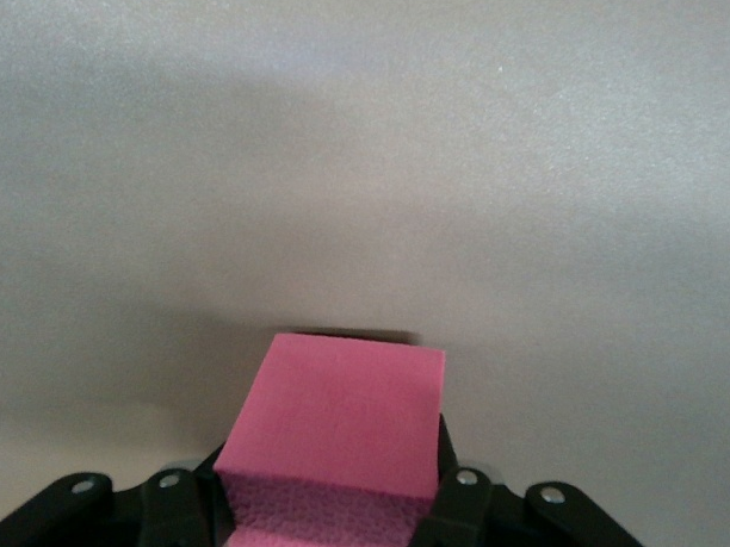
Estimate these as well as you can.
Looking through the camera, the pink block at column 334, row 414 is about 5.1 inches away.
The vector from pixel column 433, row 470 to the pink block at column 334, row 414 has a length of 1.2 inches.
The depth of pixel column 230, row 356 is 6.8 inches.
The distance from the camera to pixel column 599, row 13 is 5.5 inches.
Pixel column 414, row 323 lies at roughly 6.7 inches from the camera.
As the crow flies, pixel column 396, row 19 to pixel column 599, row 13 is 2.5 inches.
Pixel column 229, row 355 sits 6.8 inches from the camera.
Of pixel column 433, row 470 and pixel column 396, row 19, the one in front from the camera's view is pixel column 433, row 470.
